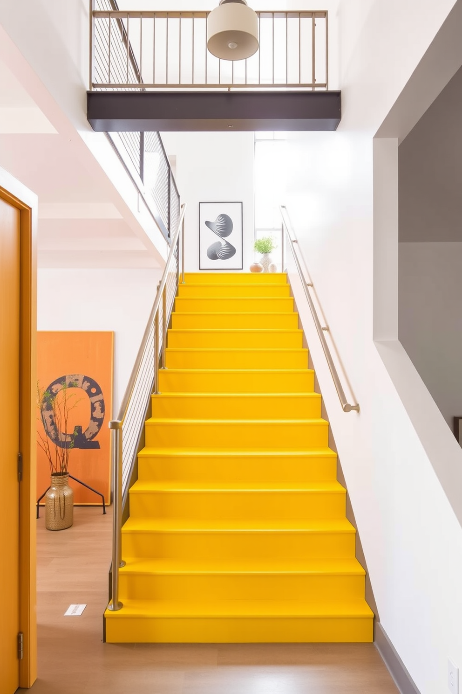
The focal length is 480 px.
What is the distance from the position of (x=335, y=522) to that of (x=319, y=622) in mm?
613

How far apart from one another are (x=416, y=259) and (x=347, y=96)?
126 centimetres

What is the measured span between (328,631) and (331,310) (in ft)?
6.67

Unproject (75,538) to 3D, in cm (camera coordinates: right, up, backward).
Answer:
(-144, -177, -438)

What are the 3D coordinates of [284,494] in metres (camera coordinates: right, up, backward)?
(0.34, -0.94, -3.04)

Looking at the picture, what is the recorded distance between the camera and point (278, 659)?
93.4 inches

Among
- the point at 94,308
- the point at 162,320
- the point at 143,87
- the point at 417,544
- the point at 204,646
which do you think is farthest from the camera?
the point at 94,308

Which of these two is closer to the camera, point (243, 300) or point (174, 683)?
point (174, 683)

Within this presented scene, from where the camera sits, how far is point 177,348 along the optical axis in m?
4.48

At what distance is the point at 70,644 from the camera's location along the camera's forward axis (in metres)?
2.51

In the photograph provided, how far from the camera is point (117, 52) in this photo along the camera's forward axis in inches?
158

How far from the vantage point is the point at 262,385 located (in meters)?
4.06

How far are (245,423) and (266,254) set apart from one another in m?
4.42

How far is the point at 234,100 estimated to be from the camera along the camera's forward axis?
2.95 m

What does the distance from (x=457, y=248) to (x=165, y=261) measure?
11.4ft

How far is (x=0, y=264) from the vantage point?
2.06 meters

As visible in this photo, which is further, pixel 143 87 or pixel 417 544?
pixel 143 87

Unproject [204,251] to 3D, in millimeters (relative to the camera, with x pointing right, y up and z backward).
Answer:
(-445, 1612, -8039)

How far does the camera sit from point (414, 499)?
6.72 feet

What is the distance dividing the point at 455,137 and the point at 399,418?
1657 millimetres

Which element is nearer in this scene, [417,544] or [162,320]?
[417,544]

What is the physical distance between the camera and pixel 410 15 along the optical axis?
6.36 ft

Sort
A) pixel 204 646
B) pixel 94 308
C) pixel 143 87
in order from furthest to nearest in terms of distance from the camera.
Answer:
pixel 94 308, pixel 143 87, pixel 204 646
